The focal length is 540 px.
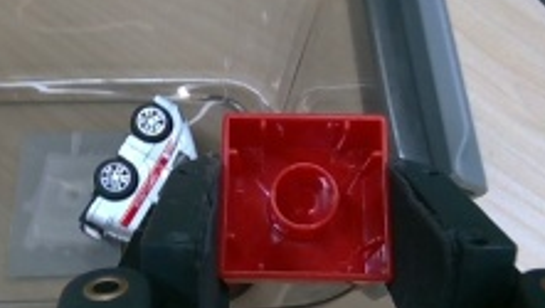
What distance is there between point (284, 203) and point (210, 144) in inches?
6.60

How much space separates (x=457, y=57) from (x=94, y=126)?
0.185m

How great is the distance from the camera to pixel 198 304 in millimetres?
74

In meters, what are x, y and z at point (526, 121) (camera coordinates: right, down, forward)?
(0.135, -0.017, 0.290)

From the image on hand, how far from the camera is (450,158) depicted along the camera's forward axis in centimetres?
12.7

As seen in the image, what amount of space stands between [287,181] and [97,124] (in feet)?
0.616

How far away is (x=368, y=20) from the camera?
0.148 m

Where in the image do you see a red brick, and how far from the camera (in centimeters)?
(304, 195), 10.5 centimeters

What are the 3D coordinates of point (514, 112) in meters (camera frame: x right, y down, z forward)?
(0.130, -0.023, 0.292)

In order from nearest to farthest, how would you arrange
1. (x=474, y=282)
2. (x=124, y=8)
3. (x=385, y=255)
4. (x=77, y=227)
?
(x=474, y=282) < (x=385, y=255) < (x=77, y=227) < (x=124, y=8)

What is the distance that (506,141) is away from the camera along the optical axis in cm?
28.4

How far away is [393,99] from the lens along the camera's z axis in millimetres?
136

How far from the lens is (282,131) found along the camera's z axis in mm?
105

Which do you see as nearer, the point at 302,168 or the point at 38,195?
the point at 302,168

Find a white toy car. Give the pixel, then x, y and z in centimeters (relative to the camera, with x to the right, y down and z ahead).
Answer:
(136, 168), at (-5.4, 0.6, 21.0)

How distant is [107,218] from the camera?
20.4 centimetres

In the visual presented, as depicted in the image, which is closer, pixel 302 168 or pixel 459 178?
pixel 302 168

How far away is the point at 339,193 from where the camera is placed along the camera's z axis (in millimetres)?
104

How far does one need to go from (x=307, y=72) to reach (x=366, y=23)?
0.075 metres
